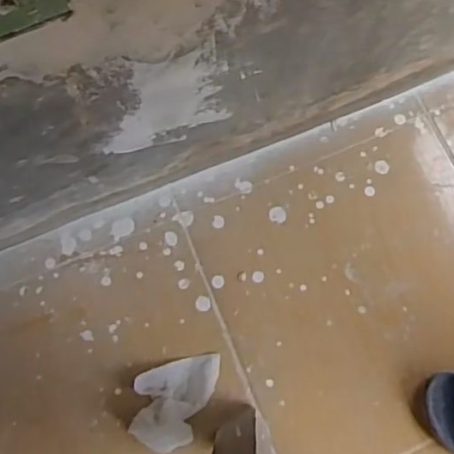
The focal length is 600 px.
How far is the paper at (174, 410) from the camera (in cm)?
77.9
